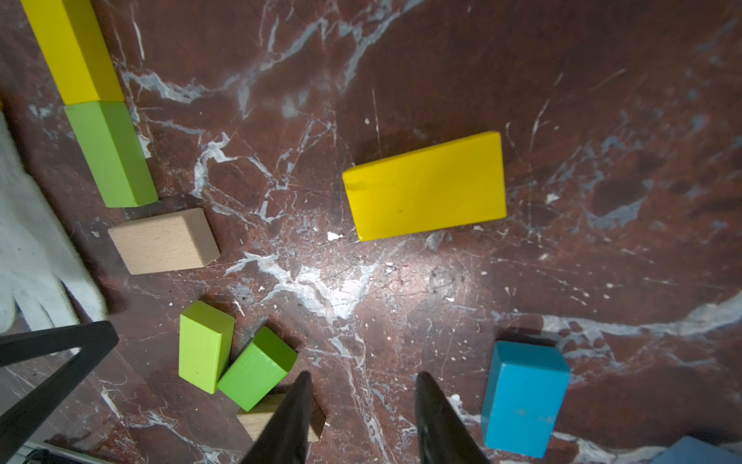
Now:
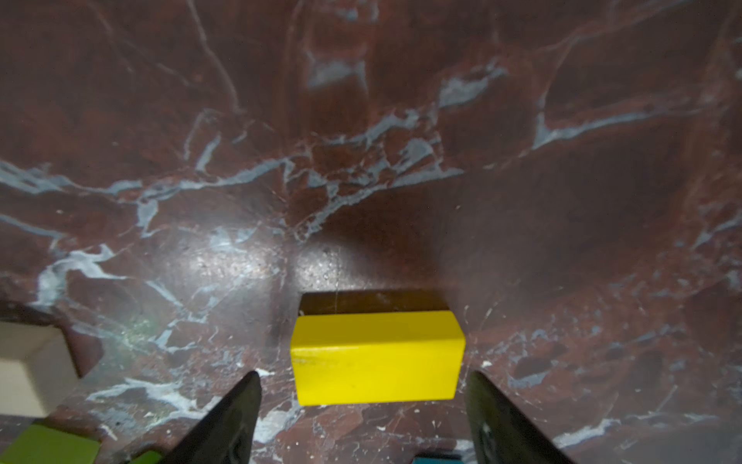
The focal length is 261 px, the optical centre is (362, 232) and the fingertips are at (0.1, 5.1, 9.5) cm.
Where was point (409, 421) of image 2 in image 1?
[478, 288]
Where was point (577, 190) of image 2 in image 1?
out of view
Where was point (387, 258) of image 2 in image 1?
[415, 87]
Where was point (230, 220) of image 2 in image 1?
[292, 87]
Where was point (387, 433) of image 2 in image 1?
[458, 305]
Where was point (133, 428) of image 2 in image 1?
[253, 303]
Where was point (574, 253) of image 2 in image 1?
[626, 18]
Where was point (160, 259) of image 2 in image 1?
[255, 136]
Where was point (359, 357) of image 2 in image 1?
[400, 173]
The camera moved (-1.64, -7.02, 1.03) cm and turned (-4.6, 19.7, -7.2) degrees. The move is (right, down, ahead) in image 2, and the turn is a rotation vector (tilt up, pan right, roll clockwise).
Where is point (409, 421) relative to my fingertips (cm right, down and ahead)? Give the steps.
In image 1: (478, 288)
Lens distortion: small
With the camera's turn undone = (478, 288) rotated by (4.6, -19.7, 7.2) degrees = (375, 270)
Disparity in y = 270 - 421 = -151 px
Pixels from centre = 270 - 232 = 38 px
Depth = (focal length · move down - pixels from centre · move ahead) / disparity = (261 · (-7.02) - 38 · 1.03) / (-151) = (-1832.22 - 39.14) / (-151) = -1871.36 / (-151) = 12.4 cm
Right of the camera ≈ 2.2 cm
Down from the camera ≈ 8.4 cm
From the fingertips = (right, down, depth) - fingertips = (2.2, 8.4, 12.4) - (0.1, 5.1, 9.5) = (2.1, 3.3, 2.9) cm
Between the fingers? no
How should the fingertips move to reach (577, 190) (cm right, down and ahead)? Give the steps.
In image 1: out of view, so can't triangulate
Depth ≈ 8.4 cm
Right of the camera = (x - centre x) · depth / focal length = (577 - 362) · 8.4 / 261 = 6.9 cm
Down from the camera = (y - centre y) · depth / focal length = (190 - 232) · 8.4 / 261 = -1.4 cm
From the fingertips = (right, down, depth) - fingertips = (6.9, -1.4, 8.4) - (0.1, 5.1, 9.5) = (6.8, -6.5, -1.1) cm
Between the fingers? no
